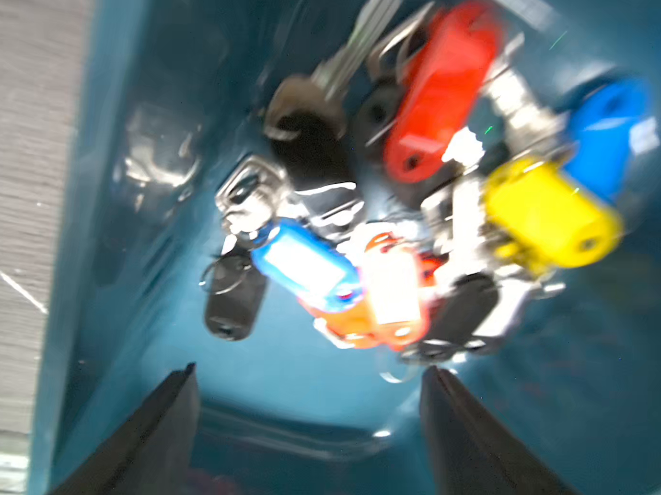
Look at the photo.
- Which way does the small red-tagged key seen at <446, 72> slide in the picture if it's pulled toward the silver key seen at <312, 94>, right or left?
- Left
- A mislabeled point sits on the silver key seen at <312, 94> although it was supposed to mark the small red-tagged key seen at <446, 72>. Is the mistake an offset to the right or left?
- Left
